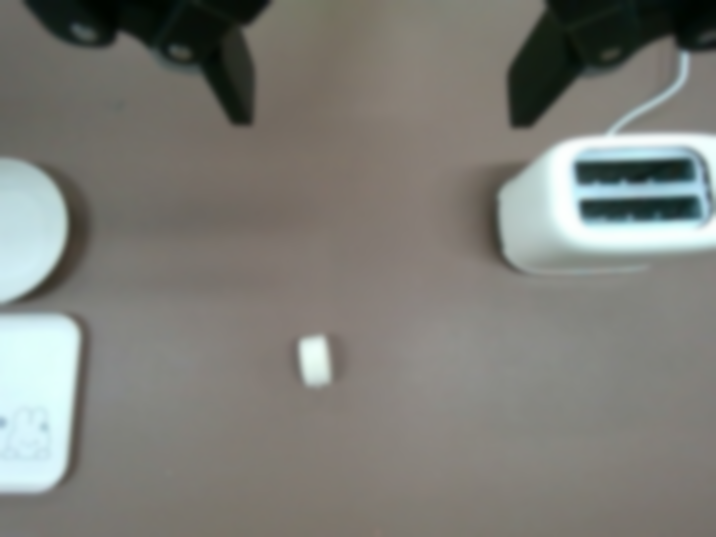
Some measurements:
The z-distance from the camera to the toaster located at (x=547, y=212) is 45.4 cm.
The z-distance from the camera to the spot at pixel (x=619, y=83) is 63.6 cm.
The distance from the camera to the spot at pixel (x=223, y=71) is 11.6 cm.
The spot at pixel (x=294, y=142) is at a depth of 61.6 cm.
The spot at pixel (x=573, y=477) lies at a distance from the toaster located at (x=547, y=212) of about 35.2 cm.
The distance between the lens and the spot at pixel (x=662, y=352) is 57.7 cm.
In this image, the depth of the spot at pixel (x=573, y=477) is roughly 55.2 cm.
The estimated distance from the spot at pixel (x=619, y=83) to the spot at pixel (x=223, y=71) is 70.7 cm.
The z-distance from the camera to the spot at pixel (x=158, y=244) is 59.3 cm.
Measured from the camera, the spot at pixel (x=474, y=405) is 56.5 cm away.
